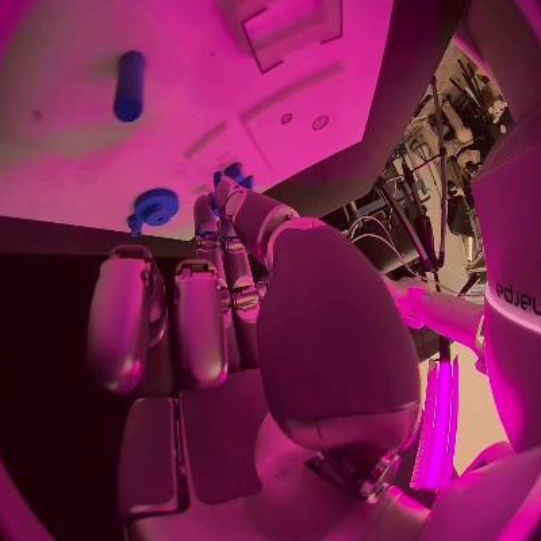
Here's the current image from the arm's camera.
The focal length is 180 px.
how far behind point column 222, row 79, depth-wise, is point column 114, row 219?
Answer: 80 mm more distance.
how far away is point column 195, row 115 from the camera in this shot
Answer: 132 mm.
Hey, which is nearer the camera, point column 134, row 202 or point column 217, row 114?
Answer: Point column 217, row 114.
